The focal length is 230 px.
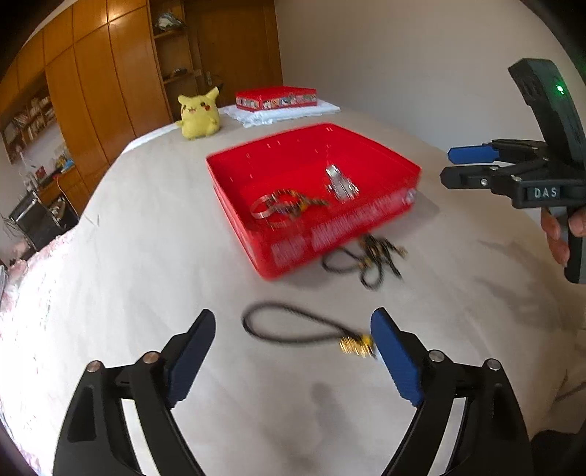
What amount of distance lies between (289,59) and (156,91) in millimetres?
1440

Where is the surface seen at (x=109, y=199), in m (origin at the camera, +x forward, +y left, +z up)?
(0.421, 0.469, 0.128)

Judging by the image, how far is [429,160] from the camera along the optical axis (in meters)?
0.418

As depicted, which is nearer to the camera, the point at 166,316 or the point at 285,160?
the point at 166,316

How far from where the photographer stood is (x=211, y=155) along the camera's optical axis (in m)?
0.327

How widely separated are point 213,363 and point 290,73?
2.754 metres

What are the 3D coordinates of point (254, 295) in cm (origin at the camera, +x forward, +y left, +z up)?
(22.8, 4.0, -4.8)

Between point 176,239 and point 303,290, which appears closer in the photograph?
point 303,290

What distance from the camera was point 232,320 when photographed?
20.9cm

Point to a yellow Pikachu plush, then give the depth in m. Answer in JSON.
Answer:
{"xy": [199, 114], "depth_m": 0.533}

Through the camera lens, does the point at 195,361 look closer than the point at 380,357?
Yes

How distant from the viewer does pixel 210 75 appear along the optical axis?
72.00 inches

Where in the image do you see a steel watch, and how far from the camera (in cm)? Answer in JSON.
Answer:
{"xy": [341, 183], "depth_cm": 32.7}

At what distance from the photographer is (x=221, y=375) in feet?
0.564

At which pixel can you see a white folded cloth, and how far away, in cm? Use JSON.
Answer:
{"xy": [282, 115], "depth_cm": 63.1}

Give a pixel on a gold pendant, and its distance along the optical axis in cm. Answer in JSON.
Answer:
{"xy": [300, 330], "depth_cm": 20.0}

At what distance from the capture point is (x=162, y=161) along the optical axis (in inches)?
20.23

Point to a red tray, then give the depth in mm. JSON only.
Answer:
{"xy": [366, 215], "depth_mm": 249}

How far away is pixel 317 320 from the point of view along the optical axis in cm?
20.5

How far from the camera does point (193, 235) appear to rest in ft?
0.971

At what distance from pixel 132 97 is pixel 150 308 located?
2106 millimetres

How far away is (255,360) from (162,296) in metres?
0.139
